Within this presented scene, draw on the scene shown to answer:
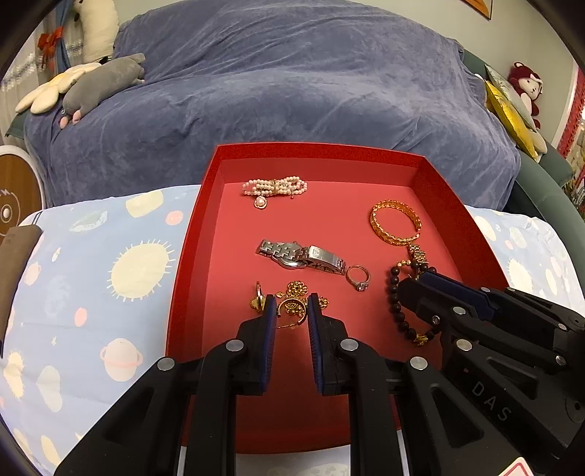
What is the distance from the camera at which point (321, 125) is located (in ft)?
1.843

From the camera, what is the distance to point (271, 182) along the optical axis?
220 mm

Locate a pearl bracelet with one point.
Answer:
[274,188]

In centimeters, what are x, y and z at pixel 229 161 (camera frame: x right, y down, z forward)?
(-6.8, -8.9, 22.0)

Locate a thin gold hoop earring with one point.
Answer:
[293, 318]

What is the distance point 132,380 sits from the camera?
0.108 metres

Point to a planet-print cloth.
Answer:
(91, 264)

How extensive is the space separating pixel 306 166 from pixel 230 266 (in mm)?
135

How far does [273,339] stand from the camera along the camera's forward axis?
98mm

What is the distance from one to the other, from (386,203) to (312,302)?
168mm

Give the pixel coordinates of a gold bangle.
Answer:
(396,227)

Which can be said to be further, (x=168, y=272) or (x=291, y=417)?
(x=168, y=272)

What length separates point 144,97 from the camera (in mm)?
499

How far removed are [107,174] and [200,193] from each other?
72.9 cm

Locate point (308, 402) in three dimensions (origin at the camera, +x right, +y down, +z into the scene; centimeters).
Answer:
(0.9, 9.8, 11.8)

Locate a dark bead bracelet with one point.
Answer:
[395, 304]

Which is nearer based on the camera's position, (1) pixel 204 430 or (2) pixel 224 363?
(1) pixel 204 430

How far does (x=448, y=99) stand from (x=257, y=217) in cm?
111.5

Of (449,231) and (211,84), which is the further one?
(211,84)

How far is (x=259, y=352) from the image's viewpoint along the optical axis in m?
0.079

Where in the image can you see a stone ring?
[358,278]

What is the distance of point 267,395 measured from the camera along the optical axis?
120 mm

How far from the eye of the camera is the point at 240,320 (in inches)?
5.94
